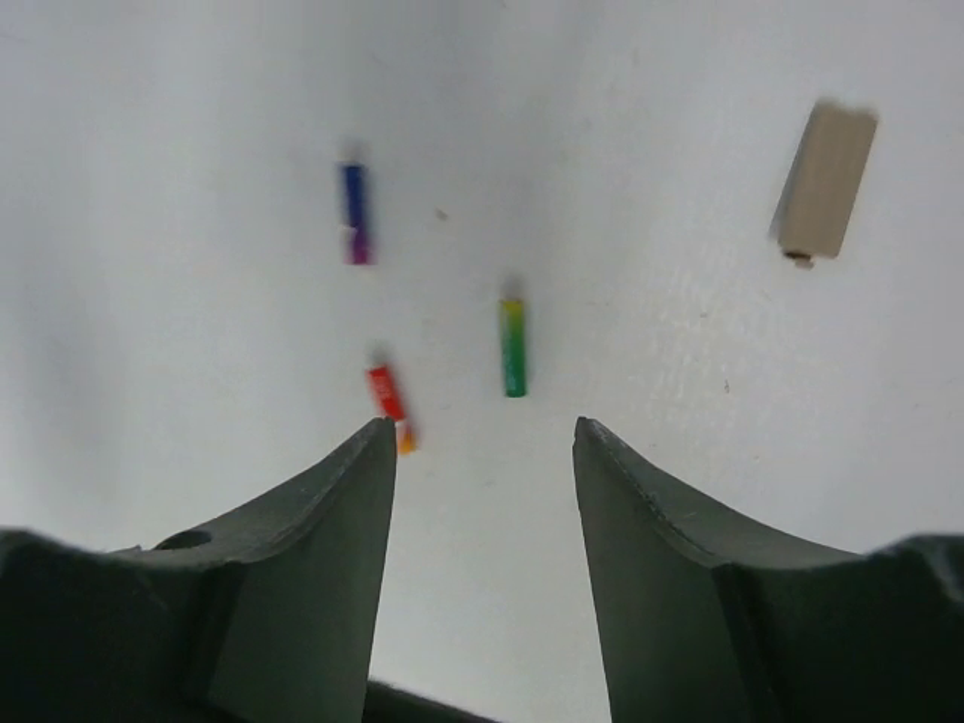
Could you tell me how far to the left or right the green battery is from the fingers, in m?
0.011 m to the right
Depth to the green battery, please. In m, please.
about 0.264 m
